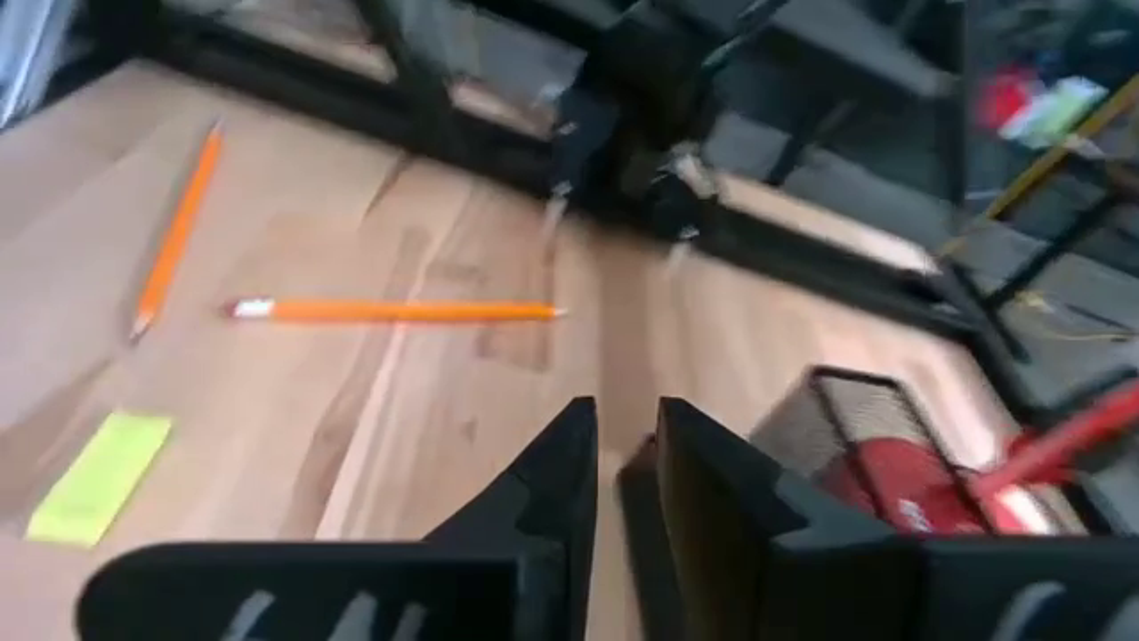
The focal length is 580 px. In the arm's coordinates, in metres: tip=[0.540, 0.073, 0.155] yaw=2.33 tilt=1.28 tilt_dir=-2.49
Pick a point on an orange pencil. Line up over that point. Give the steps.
Orange pencil: pixel (287, 310)
Where the gripper would land: below the picture
Error right in the picture ≈ -0.116 m
Error up in the picture ≈ 0.153 m
Picture right, in the arm's axes = (cos(yaw), sin(yaw)) = (cos(2.33), sin(2.33)) = (-0.688, 0.725)
Picture up, in the arm's axes = (-sin(yaw), cos(yaw)) = (-0.725, -0.688)
Move = error right × picture right + error up × picture up = -0.116 × (-0.688, 0.725) + 0.153 × (-0.725, -0.688) = (-0.031, -0.189) m
Goal = tip + move = (0.540, 0.073) + (-0.031, -0.189) = (0.509, -0.116) m
Distance to move = √((-0.031)² + (-0.189)²) = 0.192 m
Lined up already (within 0.02 m)? 0.192 ≥ 0.02, so no
